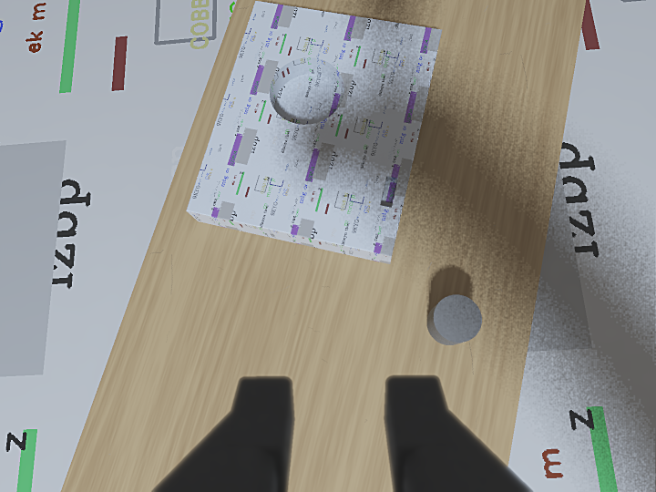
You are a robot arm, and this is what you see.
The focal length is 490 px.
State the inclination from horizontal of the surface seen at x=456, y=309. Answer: approximately 0 deg
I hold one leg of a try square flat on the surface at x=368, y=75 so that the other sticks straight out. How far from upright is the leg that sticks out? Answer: approximately 0 deg
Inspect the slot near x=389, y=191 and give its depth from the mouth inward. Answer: approximately 0.01 m
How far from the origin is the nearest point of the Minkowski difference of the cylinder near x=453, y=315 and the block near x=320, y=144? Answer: approximately 0.04 m
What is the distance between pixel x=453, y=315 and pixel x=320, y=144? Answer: approximately 0.14 m
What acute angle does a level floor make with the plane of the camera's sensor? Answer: approximately 15 deg
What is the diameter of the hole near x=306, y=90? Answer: approximately 0.05 m
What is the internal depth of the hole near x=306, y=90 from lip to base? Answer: approximately 0.02 m
